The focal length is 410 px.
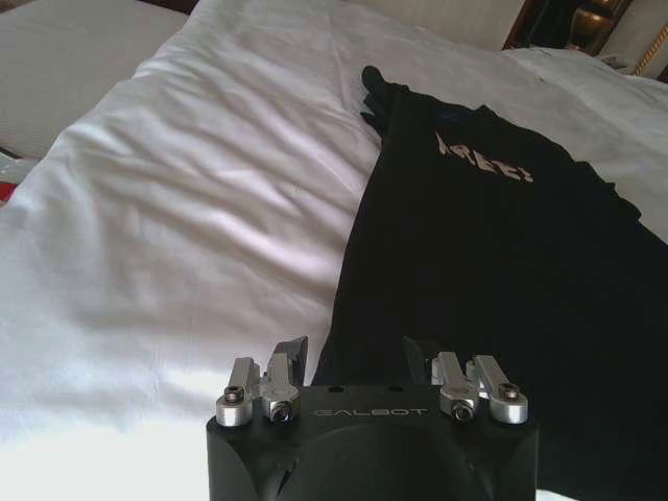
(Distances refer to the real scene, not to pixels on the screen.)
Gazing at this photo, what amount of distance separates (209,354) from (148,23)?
1344 millimetres

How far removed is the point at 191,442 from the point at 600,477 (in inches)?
10.90

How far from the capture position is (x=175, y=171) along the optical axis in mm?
382

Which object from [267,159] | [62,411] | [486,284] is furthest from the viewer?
[267,159]

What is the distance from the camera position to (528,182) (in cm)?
60.6

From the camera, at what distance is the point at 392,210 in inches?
16.71

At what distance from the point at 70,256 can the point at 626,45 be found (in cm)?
301.7

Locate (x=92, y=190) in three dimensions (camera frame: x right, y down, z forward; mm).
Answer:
(-202, -54, 339)

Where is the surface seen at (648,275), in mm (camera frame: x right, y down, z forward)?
(358, 22, 469)

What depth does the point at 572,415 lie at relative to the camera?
0.311m

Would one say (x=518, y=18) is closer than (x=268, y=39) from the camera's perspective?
No

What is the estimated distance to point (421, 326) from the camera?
0.328 metres

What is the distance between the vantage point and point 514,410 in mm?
130

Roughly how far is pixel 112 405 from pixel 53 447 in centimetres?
3.3

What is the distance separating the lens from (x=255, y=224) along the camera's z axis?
361 mm

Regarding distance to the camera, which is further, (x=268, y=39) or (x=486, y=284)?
(x=268, y=39)

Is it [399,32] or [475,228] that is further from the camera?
[399,32]

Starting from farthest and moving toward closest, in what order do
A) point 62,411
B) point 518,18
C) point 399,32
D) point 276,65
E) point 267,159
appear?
point 518,18, point 399,32, point 276,65, point 267,159, point 62,411

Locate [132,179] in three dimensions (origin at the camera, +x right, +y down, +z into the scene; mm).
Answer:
(-180, -68, 361)

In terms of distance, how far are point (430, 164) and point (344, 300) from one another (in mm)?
283

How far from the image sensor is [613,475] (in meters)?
0.289

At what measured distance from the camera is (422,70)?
963 millimetres

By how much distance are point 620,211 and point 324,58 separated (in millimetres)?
548
